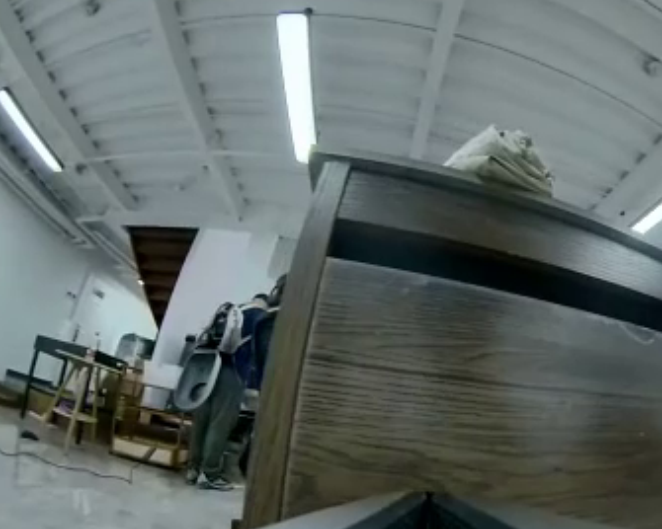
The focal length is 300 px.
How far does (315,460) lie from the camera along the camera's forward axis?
0.124 m

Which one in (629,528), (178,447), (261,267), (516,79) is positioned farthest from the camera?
(261,267)

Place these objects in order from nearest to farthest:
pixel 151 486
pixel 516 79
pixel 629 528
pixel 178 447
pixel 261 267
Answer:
1. pixel 629 528
2. pixel 151 486
3. pixel 516 79
4. pixel 178 447
5. pixel 261 267

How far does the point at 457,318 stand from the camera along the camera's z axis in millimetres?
158

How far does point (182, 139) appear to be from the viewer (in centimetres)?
296.9

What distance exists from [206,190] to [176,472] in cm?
288.1

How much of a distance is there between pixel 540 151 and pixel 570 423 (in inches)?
108.57

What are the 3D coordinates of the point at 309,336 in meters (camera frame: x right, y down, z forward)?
(-0.012, 0.037, 0.158)

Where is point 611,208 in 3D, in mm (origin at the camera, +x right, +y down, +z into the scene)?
(2571, -730, 2124)

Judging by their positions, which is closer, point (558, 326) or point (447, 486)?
point (447, 486)

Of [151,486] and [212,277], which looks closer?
[151,486]

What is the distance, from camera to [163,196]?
3.761 meters

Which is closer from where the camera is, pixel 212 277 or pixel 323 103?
pixel 323 103

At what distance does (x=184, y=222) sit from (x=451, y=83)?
3.222 meters

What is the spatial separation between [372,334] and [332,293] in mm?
33

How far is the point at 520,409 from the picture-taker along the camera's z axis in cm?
12.8

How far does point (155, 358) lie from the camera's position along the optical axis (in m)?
3.077

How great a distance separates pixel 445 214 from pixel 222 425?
2.182 meters

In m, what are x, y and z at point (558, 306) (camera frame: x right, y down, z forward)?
(0.148, 0.021, 0.160)

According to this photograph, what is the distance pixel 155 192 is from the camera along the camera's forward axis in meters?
3.744

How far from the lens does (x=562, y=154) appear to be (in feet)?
6.753

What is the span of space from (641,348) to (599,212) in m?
3.232

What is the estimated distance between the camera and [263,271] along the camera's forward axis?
340.8cm
